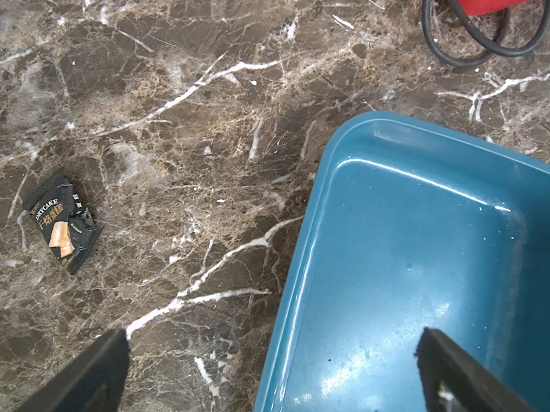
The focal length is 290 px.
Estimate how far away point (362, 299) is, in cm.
28.7
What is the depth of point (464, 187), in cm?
30.1
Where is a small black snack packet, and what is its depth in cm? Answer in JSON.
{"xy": [64, 225], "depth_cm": 26.4}
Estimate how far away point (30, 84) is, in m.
0.297
